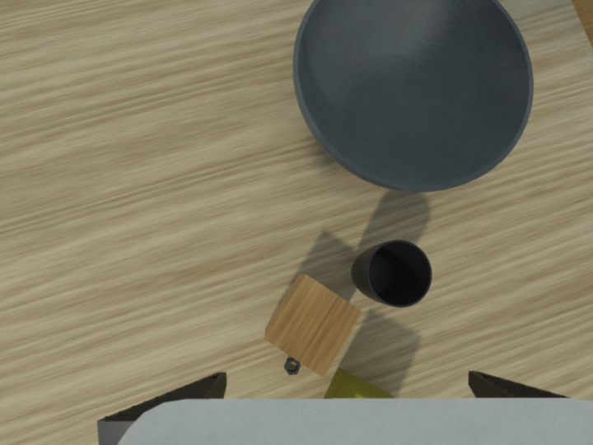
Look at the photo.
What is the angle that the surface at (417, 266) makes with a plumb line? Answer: 1 degree
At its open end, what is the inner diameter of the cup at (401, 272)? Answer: 47 mm
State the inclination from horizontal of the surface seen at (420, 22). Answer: 39 degrees
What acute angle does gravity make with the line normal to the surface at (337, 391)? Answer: 90 degrees
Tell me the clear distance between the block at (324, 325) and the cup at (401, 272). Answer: 13 mm
